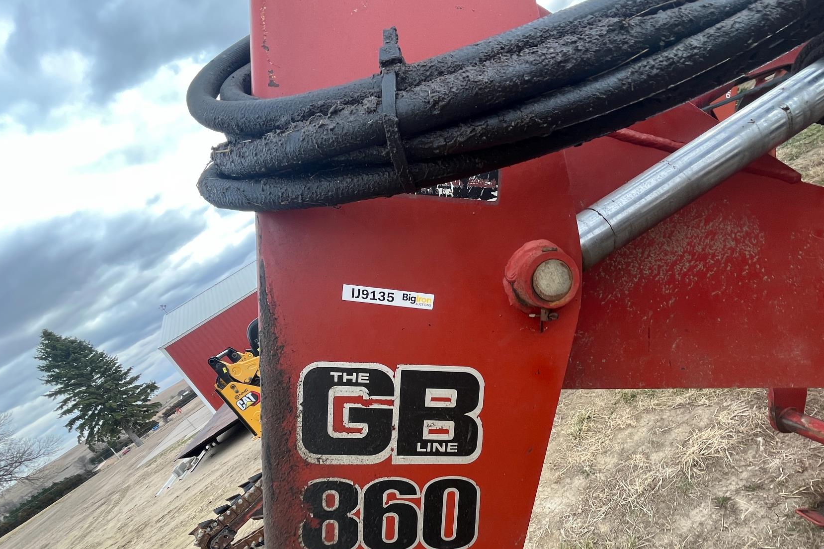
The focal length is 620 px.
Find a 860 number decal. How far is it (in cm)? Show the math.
Position in the image: (390, 515)
Endpoints: (300, 525), (477, 513)
Apparent size = √((477 − 300)² + (525 − 513)²) = 177 px
Actual size ≈ 18.1 cm
Distance from the camera = focal length × actual size / apparent size = 620 × 18.1 / 177 = 63.4 cm
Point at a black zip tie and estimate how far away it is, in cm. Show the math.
Position in the image: (389, 107)
Endpoints: (385, 29), (405, 190)
Apparent size = √((405 − 385)² + (190 − 29)²) = 162 px
Actual size ≈ 13.3 cm
Distance from the camera = focal length × actual size / apparent size = 620 × 13.3 / 162 = 50.9 cm
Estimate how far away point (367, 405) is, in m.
0.613
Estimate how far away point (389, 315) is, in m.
0.607
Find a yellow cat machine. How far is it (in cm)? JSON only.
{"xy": [250, 494], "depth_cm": 315.5}
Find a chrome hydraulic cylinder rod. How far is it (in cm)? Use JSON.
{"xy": [714, 157], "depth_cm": 60.3}
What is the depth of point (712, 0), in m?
0.519
